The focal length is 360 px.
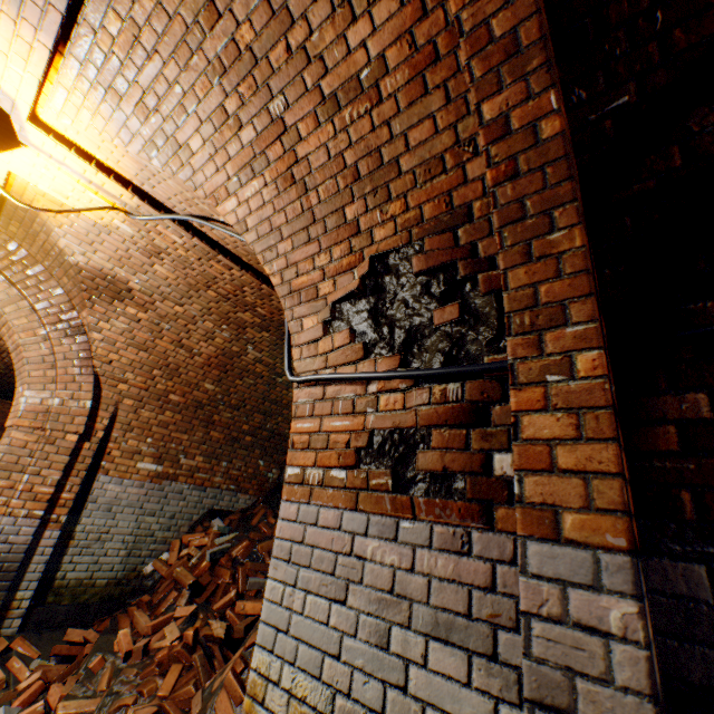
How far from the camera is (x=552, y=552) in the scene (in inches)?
37.8

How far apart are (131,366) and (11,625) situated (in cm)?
323

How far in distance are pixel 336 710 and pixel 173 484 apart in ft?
17.6

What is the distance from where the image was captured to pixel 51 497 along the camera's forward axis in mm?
4449

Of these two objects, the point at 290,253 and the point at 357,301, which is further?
the point at 290,253

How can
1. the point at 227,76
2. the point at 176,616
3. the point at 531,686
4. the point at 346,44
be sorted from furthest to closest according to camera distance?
1. the point at 176,616
2. the point at 227,76
3. the point at 346,44
4. the point at 531,686

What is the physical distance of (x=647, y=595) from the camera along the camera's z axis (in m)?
0.96

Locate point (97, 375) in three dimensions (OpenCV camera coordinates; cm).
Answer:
(-368, 26, 506)

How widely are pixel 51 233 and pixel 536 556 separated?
5.47 meters

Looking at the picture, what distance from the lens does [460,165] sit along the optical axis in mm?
1657

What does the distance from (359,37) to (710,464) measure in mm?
2234

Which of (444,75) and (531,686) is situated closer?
(531,686)

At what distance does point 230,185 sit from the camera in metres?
2.57

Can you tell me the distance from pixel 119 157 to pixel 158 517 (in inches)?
198

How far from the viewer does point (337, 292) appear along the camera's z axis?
6.91 ft

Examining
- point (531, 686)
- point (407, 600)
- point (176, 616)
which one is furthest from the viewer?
point (176, 616)

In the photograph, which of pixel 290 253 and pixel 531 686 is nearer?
pixel 531 686

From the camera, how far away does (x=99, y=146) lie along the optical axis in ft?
10.0

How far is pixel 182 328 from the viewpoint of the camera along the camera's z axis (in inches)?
212

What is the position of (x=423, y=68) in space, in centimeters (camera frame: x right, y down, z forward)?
(31, -134, 166)

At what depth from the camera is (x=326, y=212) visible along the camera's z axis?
2.17 meters

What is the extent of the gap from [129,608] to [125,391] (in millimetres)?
2815

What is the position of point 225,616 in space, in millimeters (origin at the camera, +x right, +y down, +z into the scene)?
(-1551, 3068, 4223)
